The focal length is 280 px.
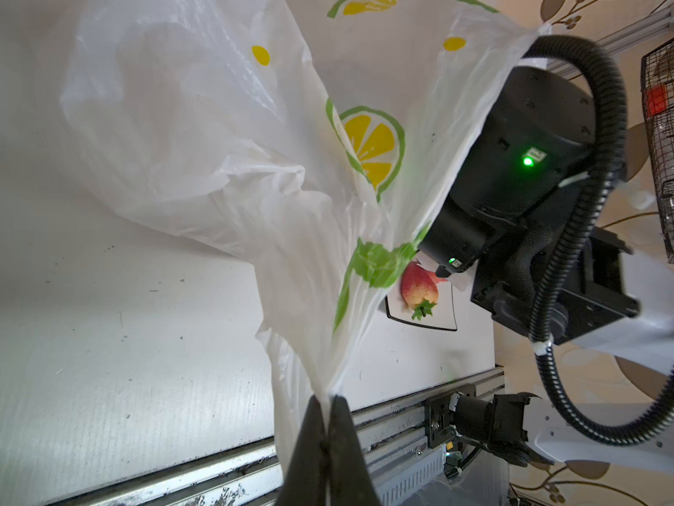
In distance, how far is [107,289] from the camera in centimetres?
19.8

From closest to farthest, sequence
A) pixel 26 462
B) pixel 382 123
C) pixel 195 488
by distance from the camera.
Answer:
pixel 382 123, pixel 26 462, pixel 195 488

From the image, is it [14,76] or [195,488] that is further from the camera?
[195,488]

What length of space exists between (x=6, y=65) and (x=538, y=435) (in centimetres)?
64.7

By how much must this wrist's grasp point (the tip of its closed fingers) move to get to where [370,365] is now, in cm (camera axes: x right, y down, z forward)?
(4.8, 9.3, 29.3)

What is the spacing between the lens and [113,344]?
0.648ft

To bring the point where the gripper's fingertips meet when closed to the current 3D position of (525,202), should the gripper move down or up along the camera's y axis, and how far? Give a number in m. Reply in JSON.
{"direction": "up", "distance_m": 0.079}

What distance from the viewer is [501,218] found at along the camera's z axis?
0.190m

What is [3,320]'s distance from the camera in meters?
0.162

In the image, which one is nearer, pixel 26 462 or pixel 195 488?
pixel 26 462

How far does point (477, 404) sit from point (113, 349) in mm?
542

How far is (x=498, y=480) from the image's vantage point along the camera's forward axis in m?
0.654

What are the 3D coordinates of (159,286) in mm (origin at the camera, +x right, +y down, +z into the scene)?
(-142, 25, 220)

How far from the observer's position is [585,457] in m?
0.359

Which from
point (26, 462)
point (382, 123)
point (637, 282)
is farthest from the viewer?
point (637, 282)

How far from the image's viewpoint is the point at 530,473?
0.695 metres

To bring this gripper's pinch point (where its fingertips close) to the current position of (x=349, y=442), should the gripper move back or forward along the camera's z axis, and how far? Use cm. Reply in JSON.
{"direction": "back", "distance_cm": 2.2}

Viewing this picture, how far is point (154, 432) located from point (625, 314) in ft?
1.103

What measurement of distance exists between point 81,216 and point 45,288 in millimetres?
49

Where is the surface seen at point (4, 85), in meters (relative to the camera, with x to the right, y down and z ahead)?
(-0.209, -0.098, 0.170)

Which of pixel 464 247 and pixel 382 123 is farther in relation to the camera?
pixel 464 247

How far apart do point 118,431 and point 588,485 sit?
89.4 centimetres

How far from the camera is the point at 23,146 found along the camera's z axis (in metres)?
0.174

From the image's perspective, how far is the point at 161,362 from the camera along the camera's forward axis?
217 millimetres

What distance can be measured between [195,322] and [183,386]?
1.86 inches

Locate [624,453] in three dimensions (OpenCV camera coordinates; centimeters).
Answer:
(31.9, 20.8, 32.1)

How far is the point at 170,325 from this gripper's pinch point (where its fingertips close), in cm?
18.5
